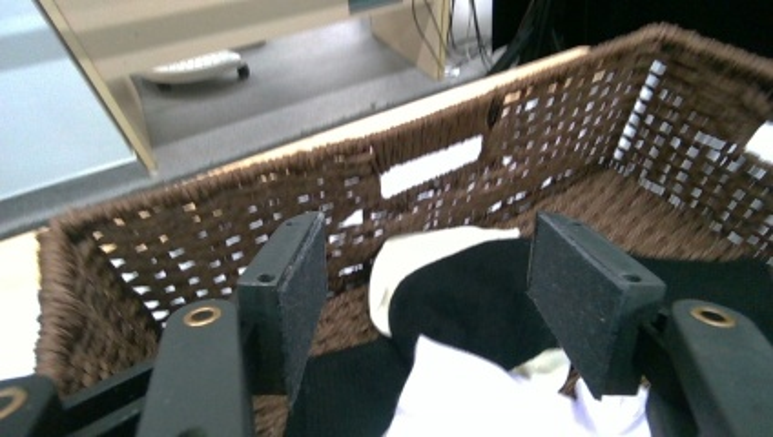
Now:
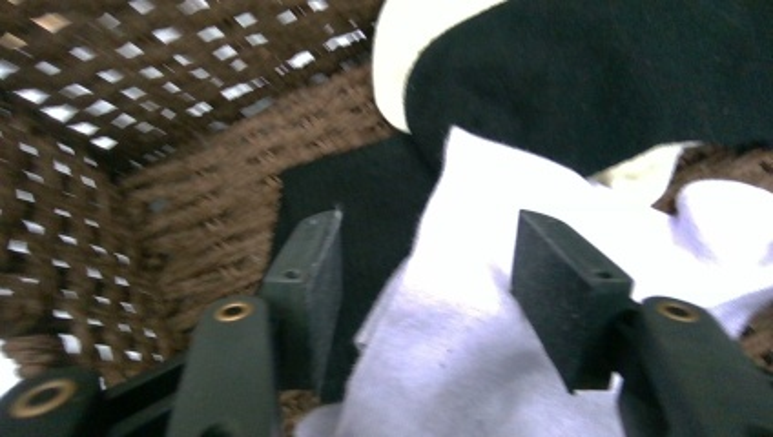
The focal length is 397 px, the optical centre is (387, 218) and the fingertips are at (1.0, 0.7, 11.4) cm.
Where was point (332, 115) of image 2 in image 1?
[337, 321]
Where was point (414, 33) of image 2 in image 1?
[396, 271]
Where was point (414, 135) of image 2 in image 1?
[395, 338]
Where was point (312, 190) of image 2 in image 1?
[322, 376]
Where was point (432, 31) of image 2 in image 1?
[407, 270]
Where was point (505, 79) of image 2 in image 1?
[453, 303]
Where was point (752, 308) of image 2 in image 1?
out of view
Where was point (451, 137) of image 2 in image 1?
[419, 341]
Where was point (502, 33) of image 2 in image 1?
[450, 274]
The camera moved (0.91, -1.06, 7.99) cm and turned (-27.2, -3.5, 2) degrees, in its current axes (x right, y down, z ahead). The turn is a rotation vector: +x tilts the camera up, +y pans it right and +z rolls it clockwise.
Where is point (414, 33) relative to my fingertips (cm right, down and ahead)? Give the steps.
In image 1: (396, 271)
Lens distortion: small
With the camera's turn undone = (396, 271) rotated by (27.2, 3.5, -2) degrees = (420, 76)
Disparity in y = 76 − 33 = 43 px
Pixels from centre = 76 − 218 = -142 px
Depth = (focal length × move down − pixels from centre × move ahead) / disparity = (397 × (-1.06) − (-142) × 7.99) / 43 = (-420.82 − (-1134.58)) / 43 = 713.76 / 43 = 16.6 cm
Right of the camera = (x − centre x) × depth / focal length = (414 − 387) × 16.6 / 397 = 1.1 cm
Down from the camera = (y − centre y) × depth / focal length = (33 − 218) × 16.6 / 397 = -7.7 cm
Offset = (right, down, depth) − fingertips = (1.1, -7.7, 16.6) − (1.0, 0.7, 11.4) = (0.1, -8.4, 5.2) cm
Between the fingers? no
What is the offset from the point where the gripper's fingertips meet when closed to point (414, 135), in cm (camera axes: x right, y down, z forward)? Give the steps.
In image 1: (395, 338)
Lens distortion: small
With the camera's turn undone = (395, 338) rotated by (27.2, 3.5, -2) degrees = (420, 145)
Disparity in y = 145 − 135 = 10 px
Pixels from centre = 145 − 218 = -73 px
Depth = (focal length × move down − pixels from centre × move ahead) / disparity = (397 × (-1.06) − (-73) × 7.99) / 10 = (-420.82 − (-583.27)) / 10 = 162.45 / 10 = 16.2 cm
Right of the camera = (x − centre x) × depth / focal length = (414 − 387) × 16.2 / 397 = 1.1 cm
Down from the camera = (y − centre y) × depth / focal length = (135 − 218) × 16.2 / 397 = -3.4 cm
Offset = (right, down, depth) − fingertips = (1.1, -3.4, 16.2) − (1.0, 0.7, 11.4) = (0.1, -4.1, 4.8) cm
Between the fingers? no
